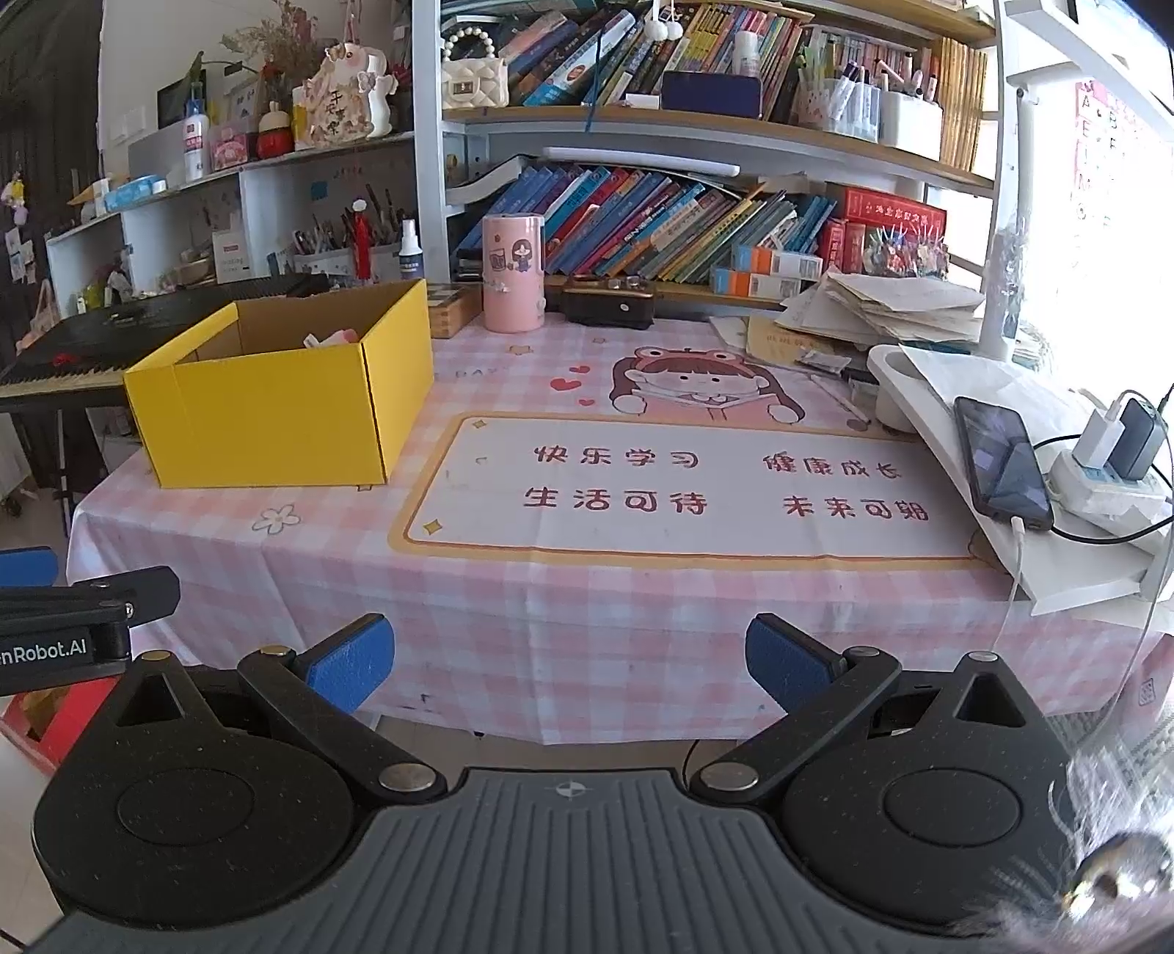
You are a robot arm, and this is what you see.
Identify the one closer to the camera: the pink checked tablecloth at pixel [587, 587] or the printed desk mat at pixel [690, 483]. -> The pink checked tablecloth, it seems.
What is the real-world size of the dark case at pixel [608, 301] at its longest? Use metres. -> I'd guess 0.132 m.
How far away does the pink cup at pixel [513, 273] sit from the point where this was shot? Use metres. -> Maybe 0.686 m.
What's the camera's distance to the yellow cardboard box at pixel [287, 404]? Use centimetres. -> Roughly 37.1 cm from the viewpoint.
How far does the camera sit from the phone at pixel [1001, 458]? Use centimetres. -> It's roughly 34.5 cm from the lens.
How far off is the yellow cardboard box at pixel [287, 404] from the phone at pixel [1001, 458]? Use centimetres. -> Approximately 56.9 cm.
